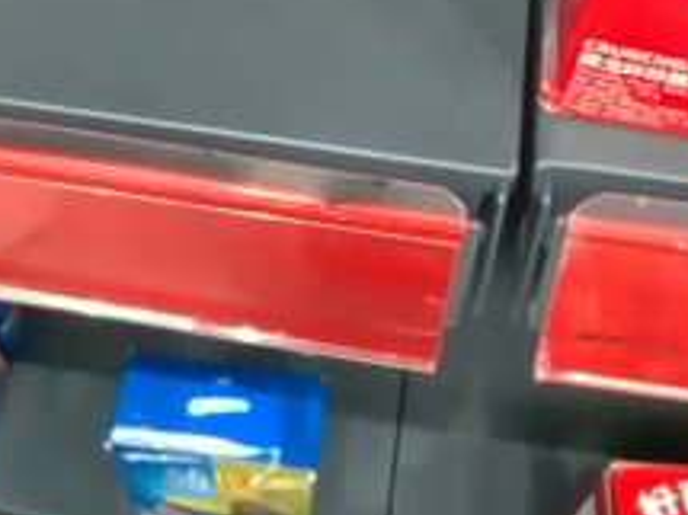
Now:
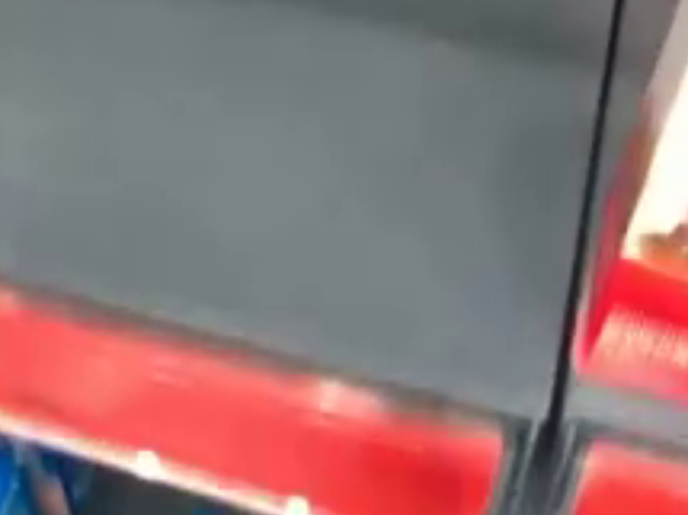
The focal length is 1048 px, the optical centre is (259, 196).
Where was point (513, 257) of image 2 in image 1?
out of view
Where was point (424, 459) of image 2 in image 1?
[371, 244]
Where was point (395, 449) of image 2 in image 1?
[335, 237]
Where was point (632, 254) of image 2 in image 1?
out of view
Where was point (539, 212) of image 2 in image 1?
out of view
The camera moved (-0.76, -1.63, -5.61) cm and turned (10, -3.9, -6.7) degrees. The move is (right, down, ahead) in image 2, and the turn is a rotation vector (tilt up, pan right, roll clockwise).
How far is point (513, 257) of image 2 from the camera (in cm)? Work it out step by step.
Same point in image 1: out of view, so can't triangulate
Depth ≈ 29.4 cm
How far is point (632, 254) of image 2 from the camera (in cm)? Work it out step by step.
Same point in image 1: out of view, so can't triangulate
Depth ≈ 22.9 cm
